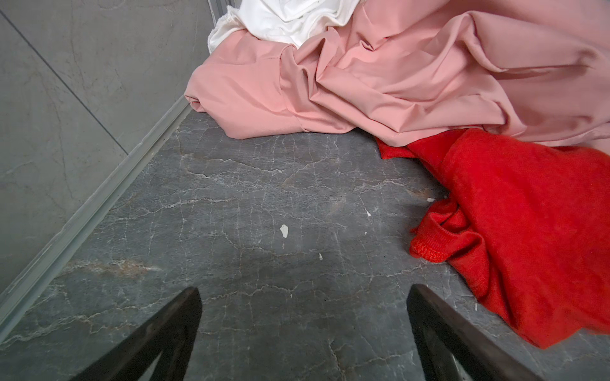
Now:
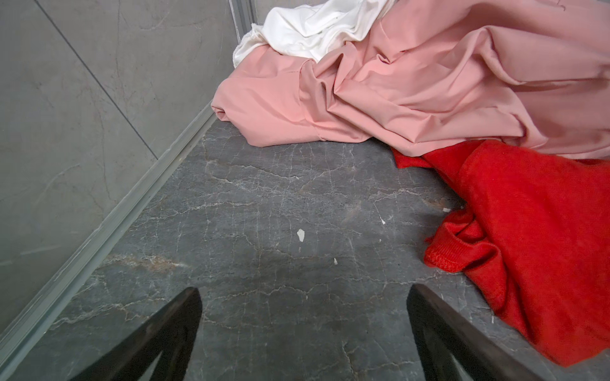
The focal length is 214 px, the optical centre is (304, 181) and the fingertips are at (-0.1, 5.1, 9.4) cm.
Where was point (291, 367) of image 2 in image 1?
[276, 370]
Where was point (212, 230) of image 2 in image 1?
[188, 229]
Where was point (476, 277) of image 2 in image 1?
[460, 266]
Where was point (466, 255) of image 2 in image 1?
[451, 244]
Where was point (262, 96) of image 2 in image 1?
[240, 84]
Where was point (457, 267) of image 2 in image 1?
[442, 257]
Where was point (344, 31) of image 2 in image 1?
[326, 15]
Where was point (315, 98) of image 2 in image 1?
[296, 86]
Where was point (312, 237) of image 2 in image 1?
[296, 233]
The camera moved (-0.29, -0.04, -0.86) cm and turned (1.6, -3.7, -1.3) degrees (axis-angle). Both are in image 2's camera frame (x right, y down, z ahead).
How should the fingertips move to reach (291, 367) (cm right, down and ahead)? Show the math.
Same point in image 1: (276, 370)
Lens distortion: small
Without the rotation = (276, 370) rotated by (-1.6, 3.7, 1.3) degrees = (285, 379)
Disparity in y = 379 - 367 = 12 px
Pixels from centre = 379 - 181 = 198 px
Depth = (focal length * move down - pixels from centre * move ahead) / disparity = (214 * (-0.04) - 198 * (-0.86)) / 12 = (-8.56 - (-170.28)) / 12 = 161.72 / 12 = 13.5 cm
Right of the camera ~ -0.8 cm
Down from the camera ~ 11.1 cm
From the fingertips = (right, down, depth) - fingertips = (-0.8, 11.1, 13.5) - (-0.1, 5.1, 9.4) = (-0.7, 6.0, 4.1) cm
Between the fingers? no
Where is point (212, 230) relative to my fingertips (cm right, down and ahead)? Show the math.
Same point in image 1: (188, 229)
Lens distortion: small
Without the rotation = (188, 229) rotated by (-1.6, 3.7, 1.3) degrees = (204, 231)
Disparity in x = 204 - 212 = -8 px, too small to triangulate
Estimated depth ~ 18.4 cm
Right of the camera ~ -8.0 cm
Down from the camera ~ 4.0 cm
From the fingertips = (right, down, depth) - fingertips = (-8.0, 4.0, 18.4) - (-0.1, 5.1, 9.4) = (-7.9, -1.1, 9.0) cm
Between the fingers? no
